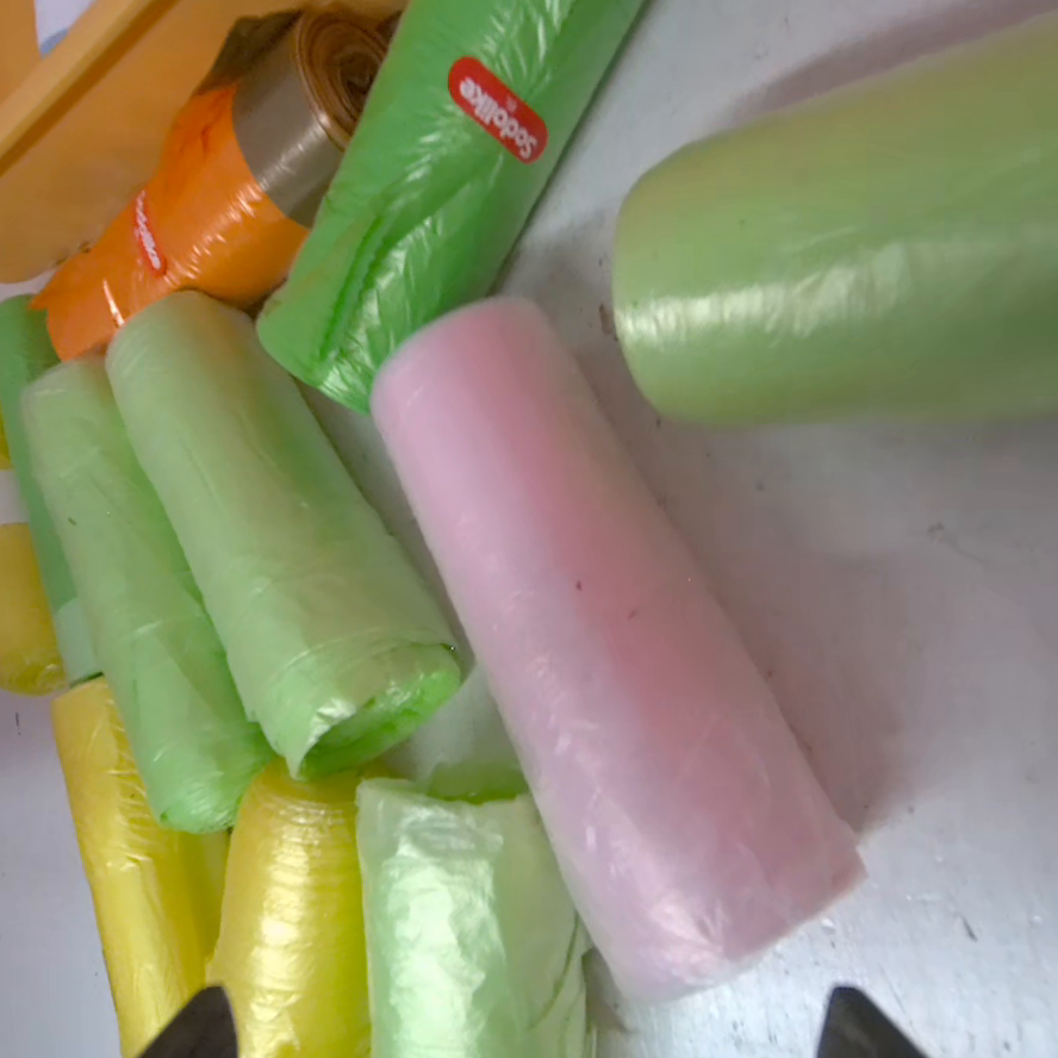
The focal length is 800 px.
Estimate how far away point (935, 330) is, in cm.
12.2
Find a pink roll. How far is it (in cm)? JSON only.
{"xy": [702, 836], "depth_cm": 13.9}
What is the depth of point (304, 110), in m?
0.20
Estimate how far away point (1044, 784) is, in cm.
14.7
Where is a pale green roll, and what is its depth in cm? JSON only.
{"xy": [472, 926], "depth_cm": 17.1}
